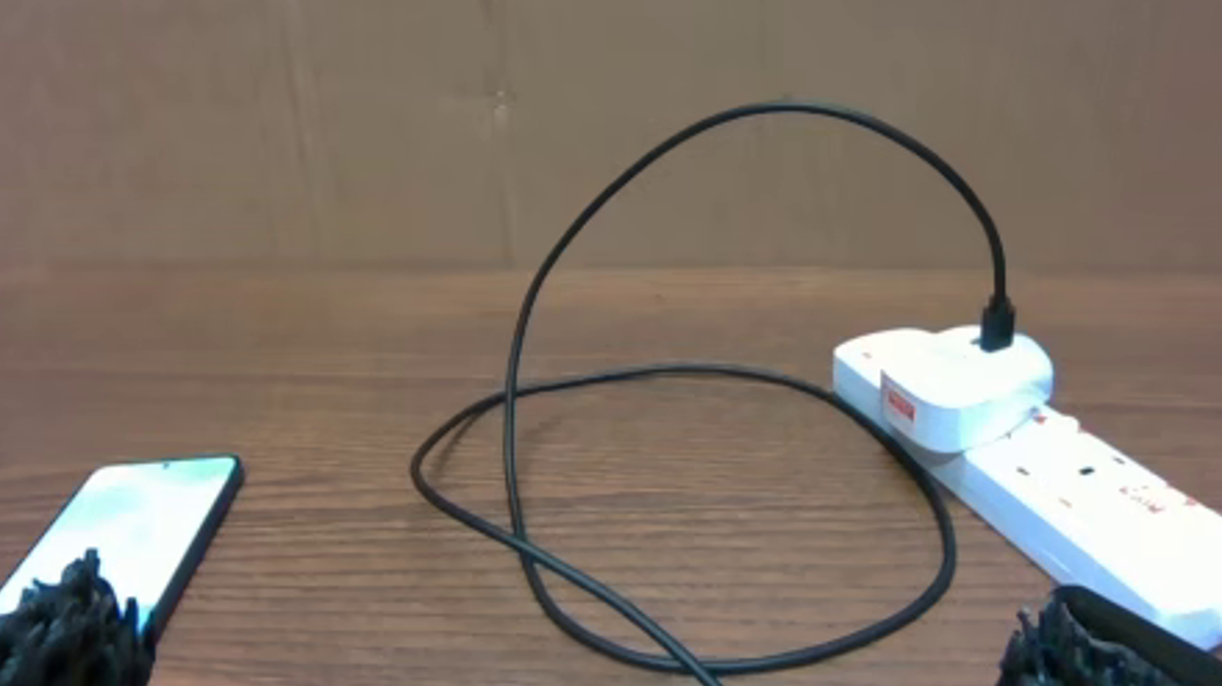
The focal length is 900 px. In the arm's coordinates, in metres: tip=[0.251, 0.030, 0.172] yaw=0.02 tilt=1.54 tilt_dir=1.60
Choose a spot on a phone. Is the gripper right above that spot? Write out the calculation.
Phone: at (145, 509)
Where the gripper would land: below the image
Error right in the image ≈ -0.219 m
Error up in the image ≈ 0.251 m
Image right, in the arm's axes = (cos(yaw), sin(yaw)) = (cos(0.02), sin(0.02)) = (1.000, 0.020)
Image up, in the arm's axes = (-sin(yaw), cos(yaw)) = (-0.020, 1.000)
Move = error right × image right + error up × image up = -0.219 × (1.000, 0.020) + 0.251 × (-0.020, 1.000) = (-0.224, 0.247) m
New position = tip + move = (0.251, 0.030) + (-0.224, 0.247) = (0.027, 0.277) m
Length of the move = √((-0.224)² + 0.247²) = 0.333 m
Lined up (within 0.02 m)? 0.333 ≥ 0.02, so no
